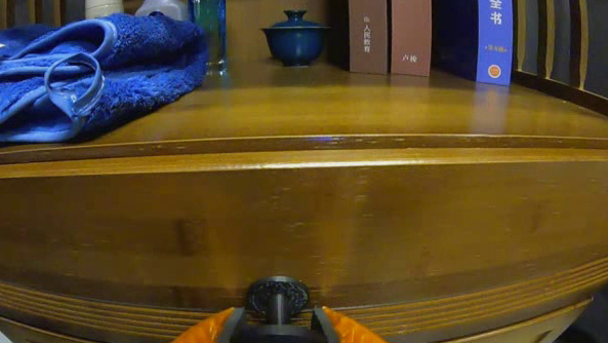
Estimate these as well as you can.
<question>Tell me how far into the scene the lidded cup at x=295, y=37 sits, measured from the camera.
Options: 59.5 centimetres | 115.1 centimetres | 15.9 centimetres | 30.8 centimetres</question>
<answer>30.8 centimetres</answer>
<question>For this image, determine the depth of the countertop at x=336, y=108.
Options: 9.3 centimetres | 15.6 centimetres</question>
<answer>15.6 centimetres</answer>
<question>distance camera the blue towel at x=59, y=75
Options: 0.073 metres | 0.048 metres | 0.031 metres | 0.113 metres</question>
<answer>0.113 metres</answer>
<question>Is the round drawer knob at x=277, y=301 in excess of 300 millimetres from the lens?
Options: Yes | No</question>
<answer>No</answer>
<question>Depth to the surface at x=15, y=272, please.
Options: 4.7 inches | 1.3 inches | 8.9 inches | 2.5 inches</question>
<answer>4.7 inches</answer>
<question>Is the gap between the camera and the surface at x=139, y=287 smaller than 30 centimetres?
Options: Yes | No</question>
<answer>Yes</answer>
